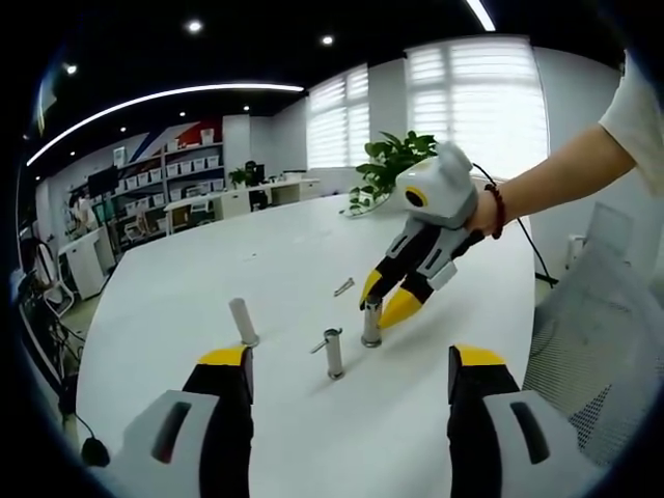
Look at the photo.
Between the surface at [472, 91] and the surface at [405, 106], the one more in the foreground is the surface at [472, 91].
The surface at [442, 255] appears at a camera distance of twenty-one centimetres.
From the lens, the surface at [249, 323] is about twenty-four centimetres away.
